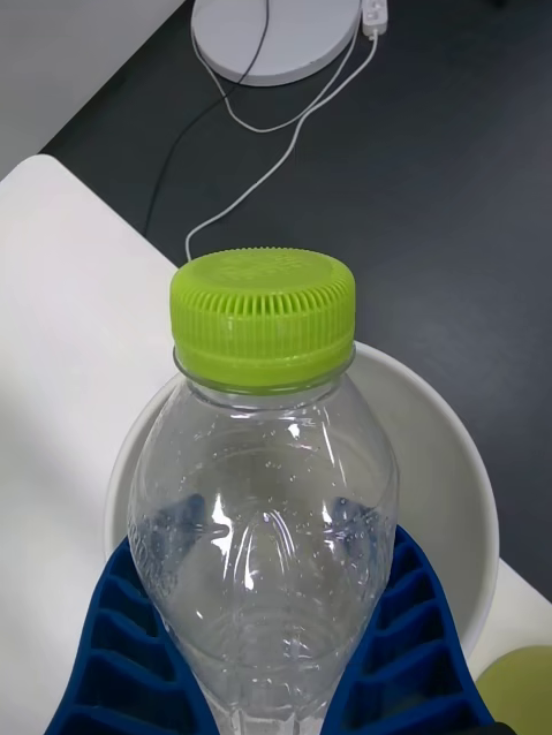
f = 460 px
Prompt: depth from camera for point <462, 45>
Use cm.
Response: approx. 144.0 cm

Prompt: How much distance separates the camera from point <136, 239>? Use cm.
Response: approx. 56.4 cm

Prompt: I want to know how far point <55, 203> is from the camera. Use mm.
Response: approx. 597 mm

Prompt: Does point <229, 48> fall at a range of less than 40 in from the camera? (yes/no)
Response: no

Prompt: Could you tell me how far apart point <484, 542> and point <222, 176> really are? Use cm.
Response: approx. 143.3 cm

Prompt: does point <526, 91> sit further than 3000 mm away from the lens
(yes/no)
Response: no

